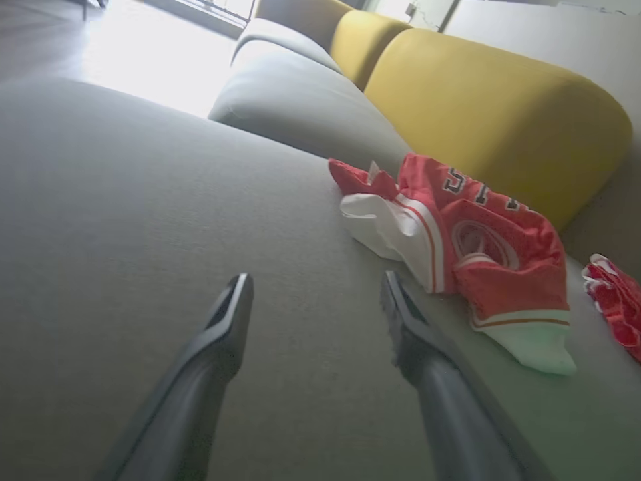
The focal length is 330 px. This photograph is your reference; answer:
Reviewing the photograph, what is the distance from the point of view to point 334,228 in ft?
1.123

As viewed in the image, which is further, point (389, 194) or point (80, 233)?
point (389, 194)

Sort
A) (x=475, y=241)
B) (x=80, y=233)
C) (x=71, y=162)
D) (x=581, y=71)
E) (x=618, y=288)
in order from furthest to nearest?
(x=581, y=71), (x=618, y=288), (x=475, y=241), (x=71, y=162), (x=80, y=233)

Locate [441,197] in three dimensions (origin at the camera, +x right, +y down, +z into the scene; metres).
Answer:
(0.135, -0.048, 0.371)

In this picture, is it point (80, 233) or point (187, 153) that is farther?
point (187, 153)

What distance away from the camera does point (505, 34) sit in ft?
4.204

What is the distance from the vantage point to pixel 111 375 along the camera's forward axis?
0.167m

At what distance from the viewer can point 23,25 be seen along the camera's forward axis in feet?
4.778

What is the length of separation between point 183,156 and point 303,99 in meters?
0.563

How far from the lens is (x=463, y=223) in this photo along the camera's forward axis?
349 mm

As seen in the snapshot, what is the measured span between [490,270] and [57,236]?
0.342 metres

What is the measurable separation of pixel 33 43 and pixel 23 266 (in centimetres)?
179.2

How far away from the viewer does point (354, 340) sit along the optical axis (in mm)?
244

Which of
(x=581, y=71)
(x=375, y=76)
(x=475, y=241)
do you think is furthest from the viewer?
(x=375, y=76)

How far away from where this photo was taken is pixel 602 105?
68.7 centimetres

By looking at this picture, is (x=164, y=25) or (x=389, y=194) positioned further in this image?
(x=164, y=25)

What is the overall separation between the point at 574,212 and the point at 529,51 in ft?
2.204

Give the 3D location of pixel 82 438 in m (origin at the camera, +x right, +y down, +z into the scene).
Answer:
(-0.114, 0.095, 0.146)

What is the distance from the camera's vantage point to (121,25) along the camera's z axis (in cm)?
209.4

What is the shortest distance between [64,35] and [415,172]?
2.030 meters

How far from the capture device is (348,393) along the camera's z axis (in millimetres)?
215

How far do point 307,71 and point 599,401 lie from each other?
121.1cm

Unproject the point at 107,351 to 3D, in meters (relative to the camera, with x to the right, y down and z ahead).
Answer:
(-0.118, 0.061, 0.173)
